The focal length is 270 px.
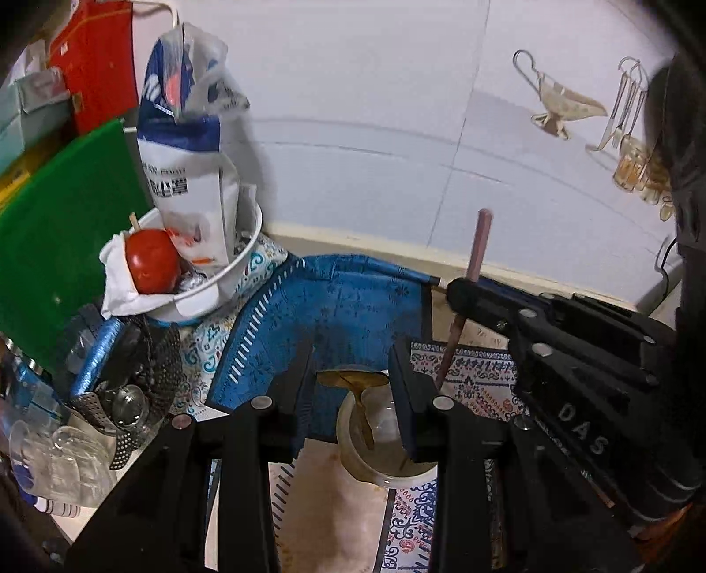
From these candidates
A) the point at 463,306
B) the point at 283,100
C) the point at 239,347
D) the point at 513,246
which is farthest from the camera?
the point at 513,246

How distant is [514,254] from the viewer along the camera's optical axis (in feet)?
1.109

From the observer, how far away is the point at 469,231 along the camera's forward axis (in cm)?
32.7

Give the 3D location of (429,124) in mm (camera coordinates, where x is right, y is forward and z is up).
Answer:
(79, 238, 165)

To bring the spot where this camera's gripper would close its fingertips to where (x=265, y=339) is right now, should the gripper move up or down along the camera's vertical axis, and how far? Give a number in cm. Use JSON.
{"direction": "down", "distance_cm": 3.1}

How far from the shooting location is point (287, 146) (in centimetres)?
28.3

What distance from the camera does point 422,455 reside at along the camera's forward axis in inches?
2.63

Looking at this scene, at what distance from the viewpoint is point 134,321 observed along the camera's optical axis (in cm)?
22.3

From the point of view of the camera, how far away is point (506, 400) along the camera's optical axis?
27.2 centimetres

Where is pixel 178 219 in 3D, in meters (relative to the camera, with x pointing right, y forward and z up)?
(-0.155, 0.198, 0.057)

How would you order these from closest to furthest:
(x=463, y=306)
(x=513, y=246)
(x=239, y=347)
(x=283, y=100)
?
(x=463, y=306)
(x=283, y=100)
(x=239, y=347)
(x=513, y=246)

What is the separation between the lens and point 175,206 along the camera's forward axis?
7.47 inches

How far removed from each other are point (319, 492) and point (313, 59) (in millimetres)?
425

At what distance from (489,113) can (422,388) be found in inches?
10.65

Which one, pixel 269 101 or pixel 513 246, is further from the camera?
pixel 513 246

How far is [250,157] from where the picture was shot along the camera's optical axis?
0.975 ft

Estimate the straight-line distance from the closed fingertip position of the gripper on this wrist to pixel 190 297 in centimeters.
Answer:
17.9

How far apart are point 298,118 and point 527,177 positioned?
0.888 feet

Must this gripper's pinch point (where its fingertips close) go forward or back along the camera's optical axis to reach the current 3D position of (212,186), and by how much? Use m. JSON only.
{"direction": "forward", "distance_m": 0.064}

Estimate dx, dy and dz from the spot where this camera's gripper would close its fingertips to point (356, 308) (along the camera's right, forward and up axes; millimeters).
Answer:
(4, 217, 3)

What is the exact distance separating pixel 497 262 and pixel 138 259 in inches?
17.56

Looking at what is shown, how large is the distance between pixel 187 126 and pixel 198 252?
12.0 centimetres

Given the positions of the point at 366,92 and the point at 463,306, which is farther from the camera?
the point at 366,92

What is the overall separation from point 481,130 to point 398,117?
0.292ft

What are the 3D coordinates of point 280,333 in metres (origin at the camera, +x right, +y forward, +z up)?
(-0.088, 0.315, -0.060)

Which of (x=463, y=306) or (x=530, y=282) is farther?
(x=530, y=282)

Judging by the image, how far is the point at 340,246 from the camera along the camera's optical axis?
0.369 metres
